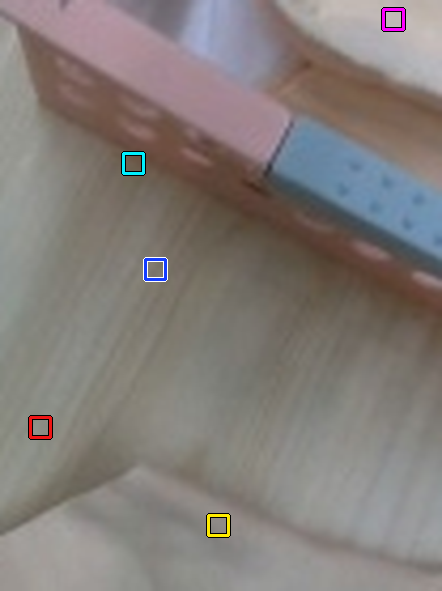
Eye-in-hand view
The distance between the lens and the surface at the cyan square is 230 mm.
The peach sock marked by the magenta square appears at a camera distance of 216 mm.
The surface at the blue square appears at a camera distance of 227 mm.
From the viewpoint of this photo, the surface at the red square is 217 mm away.
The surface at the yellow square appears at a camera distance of 219 mm.
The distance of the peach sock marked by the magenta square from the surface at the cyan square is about 71 mm.
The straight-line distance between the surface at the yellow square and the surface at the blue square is 63 mm.
